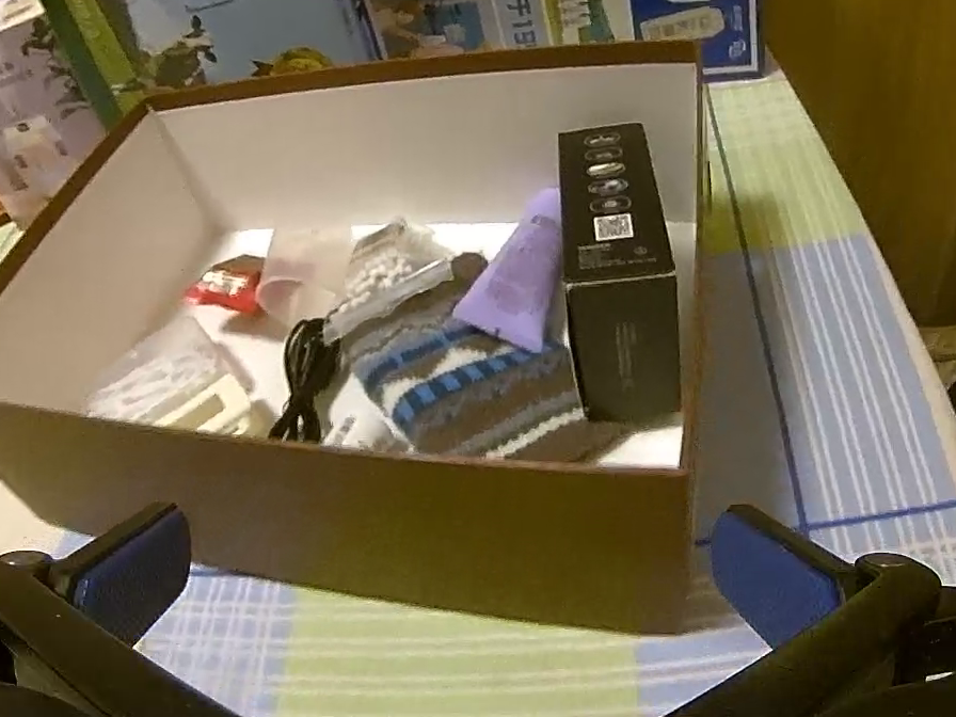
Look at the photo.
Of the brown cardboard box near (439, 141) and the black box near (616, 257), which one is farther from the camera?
The brown cardboard box.
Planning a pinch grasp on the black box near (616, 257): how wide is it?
43 mm.
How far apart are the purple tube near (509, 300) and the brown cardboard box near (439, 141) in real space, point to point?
107 mm.
